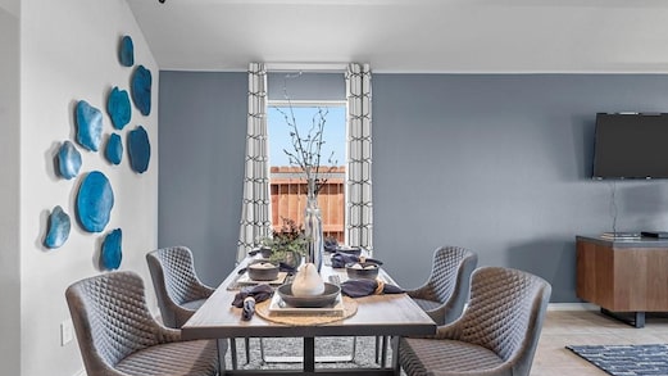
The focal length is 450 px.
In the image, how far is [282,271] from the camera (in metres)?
2.38

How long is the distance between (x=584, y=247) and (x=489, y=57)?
201 cm

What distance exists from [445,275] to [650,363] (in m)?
1.66

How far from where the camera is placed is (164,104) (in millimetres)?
4313

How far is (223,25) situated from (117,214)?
179 centimetres

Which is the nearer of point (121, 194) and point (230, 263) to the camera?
point (121, 194)

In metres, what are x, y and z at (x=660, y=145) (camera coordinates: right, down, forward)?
(3.11, -0.40, 4.42)

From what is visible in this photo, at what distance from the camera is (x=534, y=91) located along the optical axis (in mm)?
4515

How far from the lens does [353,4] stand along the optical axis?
11.8ft

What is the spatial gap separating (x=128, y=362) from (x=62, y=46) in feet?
6.07

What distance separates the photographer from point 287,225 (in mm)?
2425

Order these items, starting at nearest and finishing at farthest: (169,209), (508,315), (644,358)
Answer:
(508,315)
(644,358)
(169,209)

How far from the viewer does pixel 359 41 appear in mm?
4037

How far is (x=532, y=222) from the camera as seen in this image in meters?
4.53

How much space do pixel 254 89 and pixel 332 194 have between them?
1310 millimetres

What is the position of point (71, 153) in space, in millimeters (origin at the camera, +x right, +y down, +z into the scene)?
(-1540, -202, 2577)

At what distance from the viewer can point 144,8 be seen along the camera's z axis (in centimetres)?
358

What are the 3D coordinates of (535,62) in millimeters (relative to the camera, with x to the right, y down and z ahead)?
(1915, -1198, 4381)

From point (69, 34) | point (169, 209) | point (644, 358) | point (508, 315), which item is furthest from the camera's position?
point (169, 209)

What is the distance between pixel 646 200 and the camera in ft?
14.9

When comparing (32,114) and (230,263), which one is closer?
(32,114)

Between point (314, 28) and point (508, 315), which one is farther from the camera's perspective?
point (314, 28)

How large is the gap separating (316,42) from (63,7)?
80.9 inches
